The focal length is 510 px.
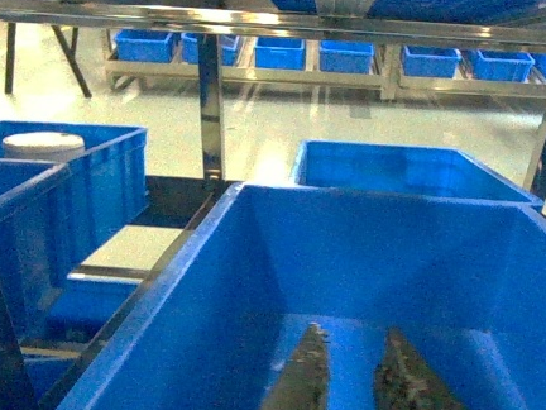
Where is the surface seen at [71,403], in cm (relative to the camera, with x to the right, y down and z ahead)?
(-9.4, 9.3, 23.9)

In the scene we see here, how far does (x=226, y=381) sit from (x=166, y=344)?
202mm

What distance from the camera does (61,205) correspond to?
0.666 meters

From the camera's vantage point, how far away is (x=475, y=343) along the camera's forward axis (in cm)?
59.3

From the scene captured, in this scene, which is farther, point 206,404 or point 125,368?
point 206,404

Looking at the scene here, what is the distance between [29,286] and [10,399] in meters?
0.272

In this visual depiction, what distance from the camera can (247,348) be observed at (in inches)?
22.67

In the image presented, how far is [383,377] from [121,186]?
0.903m

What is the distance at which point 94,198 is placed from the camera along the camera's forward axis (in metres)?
0.825

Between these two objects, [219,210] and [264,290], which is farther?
[264,290]

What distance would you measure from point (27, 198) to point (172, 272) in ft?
0.842

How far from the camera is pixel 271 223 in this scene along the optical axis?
620 millimetres

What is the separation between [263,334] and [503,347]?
11.12 inches

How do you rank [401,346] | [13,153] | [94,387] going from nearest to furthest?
1. [401,346]
2. [94,387]
3. [13,153]

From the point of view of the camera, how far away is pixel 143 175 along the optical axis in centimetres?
104.4

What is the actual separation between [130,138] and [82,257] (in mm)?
275

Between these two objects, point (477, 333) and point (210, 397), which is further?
point (477, 333)

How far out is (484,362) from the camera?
559 mm

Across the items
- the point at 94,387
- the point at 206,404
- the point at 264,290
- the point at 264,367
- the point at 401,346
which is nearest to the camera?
the point at 401,346

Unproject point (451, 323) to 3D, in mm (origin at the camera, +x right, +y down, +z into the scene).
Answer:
(227, 150, 624)

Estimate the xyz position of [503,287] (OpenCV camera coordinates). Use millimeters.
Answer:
(277, 99, 588)

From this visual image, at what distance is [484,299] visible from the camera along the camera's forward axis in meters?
0.608

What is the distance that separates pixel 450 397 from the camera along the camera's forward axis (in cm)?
7.6
